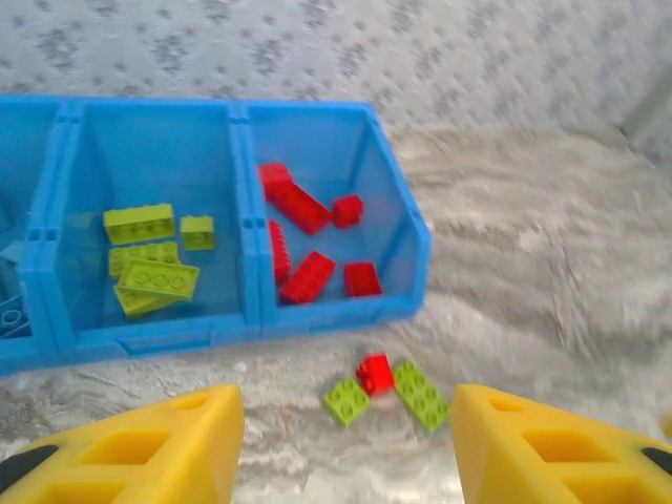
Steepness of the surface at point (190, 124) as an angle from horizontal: 88°
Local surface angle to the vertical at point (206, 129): 2°
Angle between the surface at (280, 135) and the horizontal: 89°
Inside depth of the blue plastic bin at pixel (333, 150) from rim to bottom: 10.9 centimetres
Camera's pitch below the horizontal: 52°
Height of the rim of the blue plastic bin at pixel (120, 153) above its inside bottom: 11.0 centimetres
